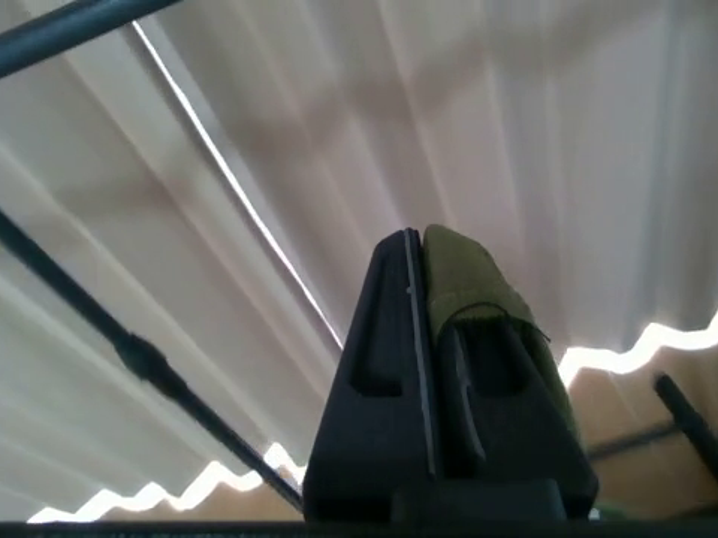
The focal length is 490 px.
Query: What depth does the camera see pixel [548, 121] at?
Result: 683 millimetres
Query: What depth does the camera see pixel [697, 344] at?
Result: 1078 millimetres
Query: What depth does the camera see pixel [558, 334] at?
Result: 1047 millimetres
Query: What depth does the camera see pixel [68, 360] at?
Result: 937 millimetres
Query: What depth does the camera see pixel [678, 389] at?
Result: 1027 millimetres
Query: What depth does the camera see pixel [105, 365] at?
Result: 955 millimetres
